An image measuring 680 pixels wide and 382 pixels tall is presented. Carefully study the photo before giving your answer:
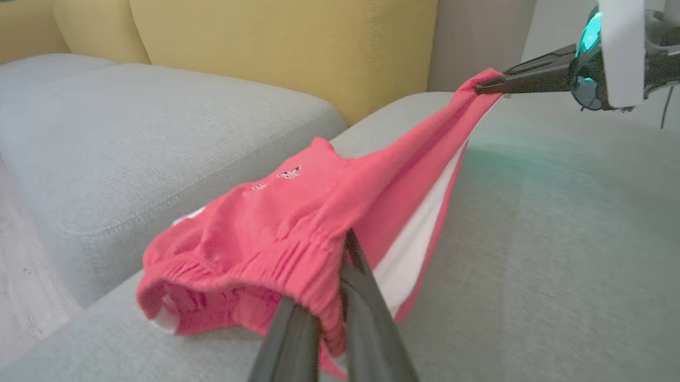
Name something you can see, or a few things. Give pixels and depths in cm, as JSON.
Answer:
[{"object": "yellow backrest", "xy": [281, 36], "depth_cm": 71.6}]

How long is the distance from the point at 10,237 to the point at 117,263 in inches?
35.83

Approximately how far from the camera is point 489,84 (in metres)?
0.291

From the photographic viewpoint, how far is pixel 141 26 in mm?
1142

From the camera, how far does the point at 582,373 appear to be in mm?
146

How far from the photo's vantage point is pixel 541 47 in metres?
0.893

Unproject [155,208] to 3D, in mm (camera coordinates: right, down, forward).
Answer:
(-254, 24, 386)

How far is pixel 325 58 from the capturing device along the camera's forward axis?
674mm

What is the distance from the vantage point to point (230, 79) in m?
0.802

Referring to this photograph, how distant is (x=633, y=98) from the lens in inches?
7.90

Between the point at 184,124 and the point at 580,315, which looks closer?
the point at 580,315

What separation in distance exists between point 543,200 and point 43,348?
1.388 feet

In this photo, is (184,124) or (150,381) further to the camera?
(184,124)

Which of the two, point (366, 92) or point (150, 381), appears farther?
point (366, 92)

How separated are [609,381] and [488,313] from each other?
0.064 m

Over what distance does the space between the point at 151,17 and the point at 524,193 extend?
133.4 cm

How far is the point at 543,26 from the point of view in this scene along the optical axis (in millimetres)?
869

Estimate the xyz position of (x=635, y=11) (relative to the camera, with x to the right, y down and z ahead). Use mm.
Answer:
(181, -111, 177)
